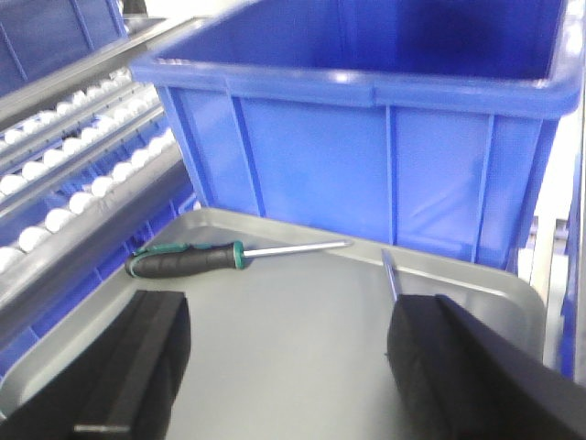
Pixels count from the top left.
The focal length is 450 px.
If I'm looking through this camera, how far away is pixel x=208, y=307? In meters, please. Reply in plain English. Pixel x=208, y=307 is at a depth of 0.383 meters.
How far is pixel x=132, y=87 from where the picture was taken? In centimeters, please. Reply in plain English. Pixel x=132, y=87 has a depth from the camera of 92.1 centimeters.
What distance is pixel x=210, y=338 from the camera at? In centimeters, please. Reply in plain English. Pixel x=210, y=338 appears at a camera distance of 35.6 centimeters.
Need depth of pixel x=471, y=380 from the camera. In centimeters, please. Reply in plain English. In camera coordinates, pixel x=471, y=380 has a depth of 8.2 centimeters.
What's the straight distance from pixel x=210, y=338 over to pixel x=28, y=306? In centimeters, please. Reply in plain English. distance from pixel x=210, y=338 to pixel x=28, y=306 is roughly 18.2 centimeters
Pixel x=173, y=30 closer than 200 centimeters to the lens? yes
